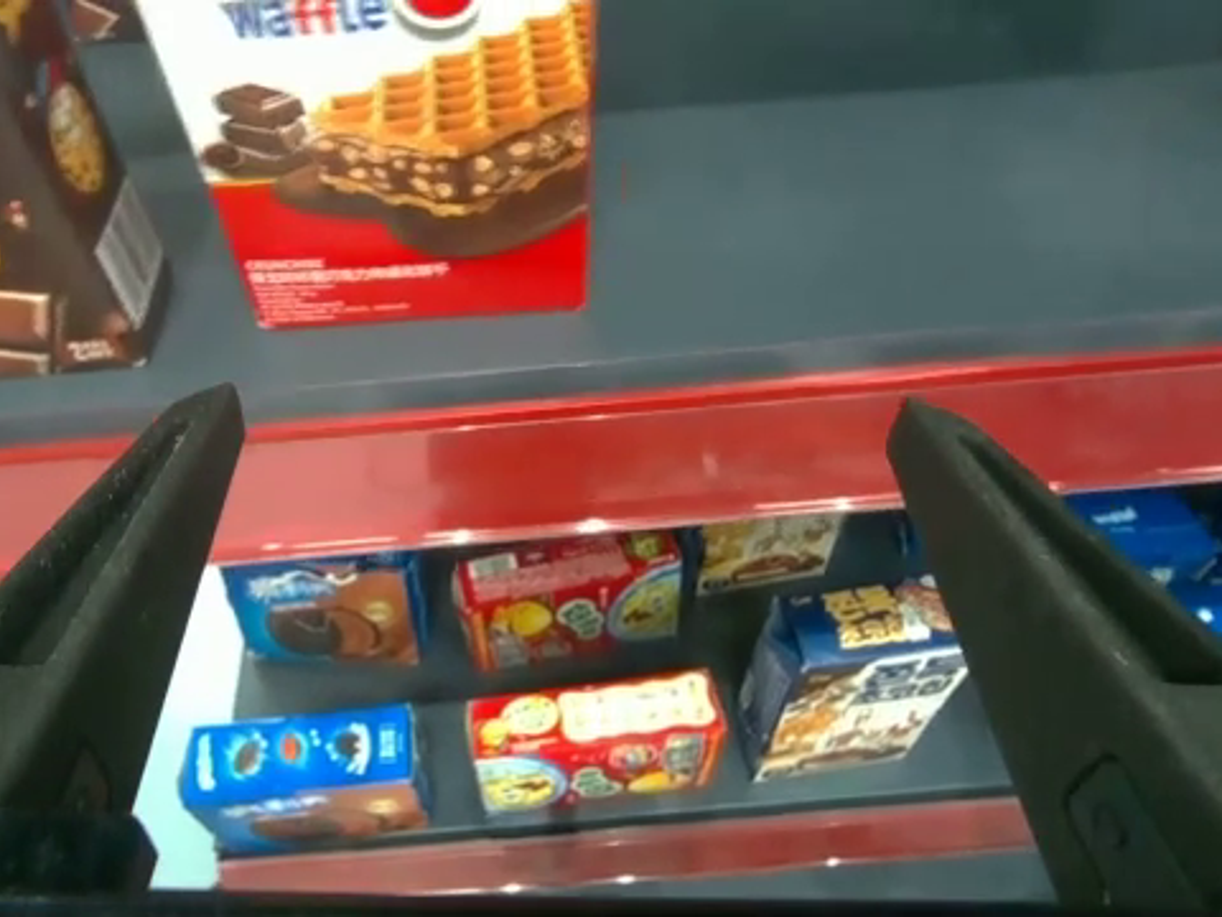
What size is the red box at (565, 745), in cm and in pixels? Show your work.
Actual size ≈ 12.7 cm
Endpoints: (475, 758), (724, 724)
Size in pixels = √((724 − 475)² + (758 − 724)²) = 251 px
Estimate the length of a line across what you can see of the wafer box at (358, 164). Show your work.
Actual size ≈ 8.1 cm
Endpoints: (199, 164), (586, 164)
Size in pixels = 586 − 199 = 387 px
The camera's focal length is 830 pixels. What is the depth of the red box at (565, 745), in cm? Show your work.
Depth = focal length × actual size / size in pixels = 830 × 12.7 / 251 = 42.0 cm
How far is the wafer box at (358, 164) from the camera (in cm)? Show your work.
Depth = focal length × actual size / size in pixels = 830 × 8.1 / 387 = 17.4 cm
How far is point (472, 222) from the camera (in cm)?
18.7
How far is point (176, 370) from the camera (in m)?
0.212
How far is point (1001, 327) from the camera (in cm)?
20.0
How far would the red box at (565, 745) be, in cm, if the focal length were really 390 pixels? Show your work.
Depth = focal length × actual size / size in pixels = 390 × 12.7 / 251 = 19.7 cm
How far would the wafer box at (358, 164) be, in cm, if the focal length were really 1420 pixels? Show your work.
Depth = focal length × actual size / size in pixels = 1420 × 8.1 / 387 = 29.7 cm
